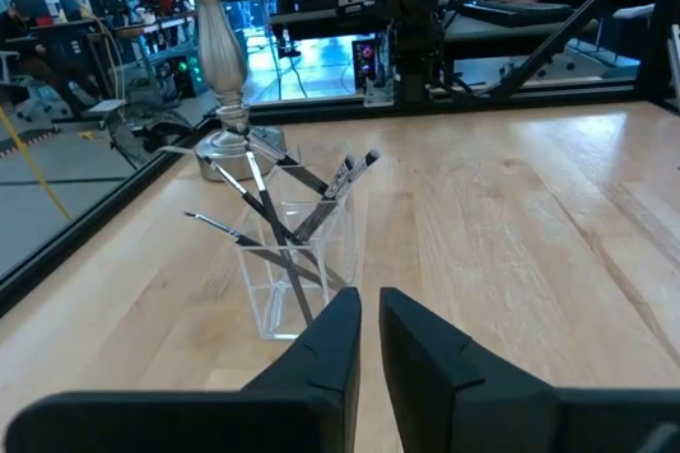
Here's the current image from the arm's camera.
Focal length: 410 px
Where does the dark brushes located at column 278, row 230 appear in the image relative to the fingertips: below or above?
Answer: The dark brushes located at column 278, row 230 appears above the fingertips in the image.
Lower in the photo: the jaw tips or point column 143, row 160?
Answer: In the photo, the jaw tips appear lower than point column 143, row 160.
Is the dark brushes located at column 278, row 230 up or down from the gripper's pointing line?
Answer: Shift down.
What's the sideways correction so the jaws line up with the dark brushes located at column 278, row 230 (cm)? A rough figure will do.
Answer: From here, 4 centimeters left.
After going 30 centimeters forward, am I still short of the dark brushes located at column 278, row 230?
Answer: No
